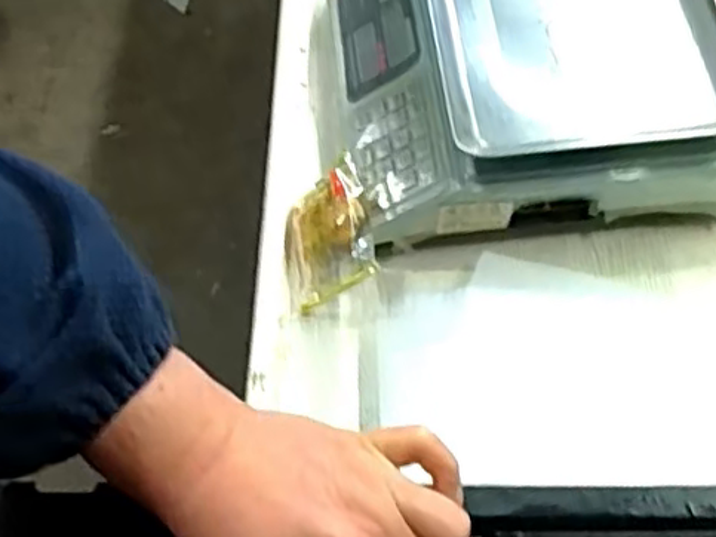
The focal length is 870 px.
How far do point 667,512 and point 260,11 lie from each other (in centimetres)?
165.0

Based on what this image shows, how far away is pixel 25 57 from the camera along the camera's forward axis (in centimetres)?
189.3

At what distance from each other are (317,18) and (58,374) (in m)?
0.640

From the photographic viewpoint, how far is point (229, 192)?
71.74 inches

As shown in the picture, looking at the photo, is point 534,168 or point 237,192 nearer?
point 534,168

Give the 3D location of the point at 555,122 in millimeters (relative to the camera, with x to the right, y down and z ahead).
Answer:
(155, -115, 684)

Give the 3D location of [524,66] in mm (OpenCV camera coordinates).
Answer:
(136, -165, 712)

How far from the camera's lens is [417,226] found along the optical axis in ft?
2.367

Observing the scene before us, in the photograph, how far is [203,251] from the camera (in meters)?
1.795

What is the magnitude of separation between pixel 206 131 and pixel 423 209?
1.242 m

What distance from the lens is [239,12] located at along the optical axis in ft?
6.193

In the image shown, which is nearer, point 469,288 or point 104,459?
point 104,459

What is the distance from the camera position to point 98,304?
33.2 centimetres

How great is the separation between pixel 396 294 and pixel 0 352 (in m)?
0.456

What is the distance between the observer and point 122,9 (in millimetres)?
2096

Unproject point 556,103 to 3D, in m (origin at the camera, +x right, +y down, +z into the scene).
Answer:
(0.158, -0.131, 0.691)

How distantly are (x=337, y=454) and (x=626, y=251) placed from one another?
472mm

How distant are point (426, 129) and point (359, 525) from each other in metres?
0.440

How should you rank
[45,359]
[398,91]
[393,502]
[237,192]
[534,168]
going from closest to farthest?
1. [45,359]
2. [393,502]
3. [534,168]
4. [398,91]
5. [237,192]

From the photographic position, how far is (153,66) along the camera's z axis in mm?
1918

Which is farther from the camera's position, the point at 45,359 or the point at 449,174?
the point at 449,174

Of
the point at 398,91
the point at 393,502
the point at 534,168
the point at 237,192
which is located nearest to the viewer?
the point at 393,502

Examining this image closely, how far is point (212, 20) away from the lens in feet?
6.358
